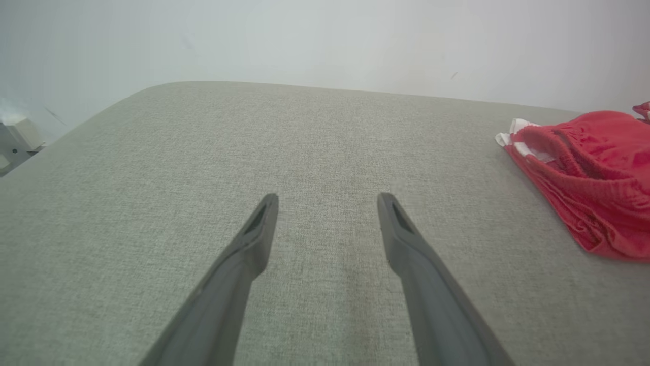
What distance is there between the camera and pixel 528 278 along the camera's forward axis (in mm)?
156

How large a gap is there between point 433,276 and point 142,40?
0.714 m

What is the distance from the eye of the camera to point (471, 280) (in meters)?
0.153

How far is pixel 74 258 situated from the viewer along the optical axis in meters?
0.151

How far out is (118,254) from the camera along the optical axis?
0.509 ft

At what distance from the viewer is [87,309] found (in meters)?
0.131

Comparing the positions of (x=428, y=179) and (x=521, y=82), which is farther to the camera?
(x=521, y=82)

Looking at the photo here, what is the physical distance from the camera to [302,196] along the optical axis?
195 mm

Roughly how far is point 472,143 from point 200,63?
0.574 meters

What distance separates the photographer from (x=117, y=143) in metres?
0.247

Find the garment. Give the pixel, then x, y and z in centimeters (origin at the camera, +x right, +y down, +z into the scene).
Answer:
(589, 167), at (21.0, -2.1, 18.2)

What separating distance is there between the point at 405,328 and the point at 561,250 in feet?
0.448

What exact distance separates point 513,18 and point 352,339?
0.652m

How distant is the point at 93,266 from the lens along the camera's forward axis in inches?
5.85

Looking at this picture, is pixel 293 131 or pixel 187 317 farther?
pixel 293 131

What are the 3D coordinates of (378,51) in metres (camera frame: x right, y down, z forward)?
(0.114, -0.305, 0.516)

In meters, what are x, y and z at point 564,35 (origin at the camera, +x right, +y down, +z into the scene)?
(0.496, -0.329, 0.469)

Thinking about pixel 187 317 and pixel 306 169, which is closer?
pixel 187 317
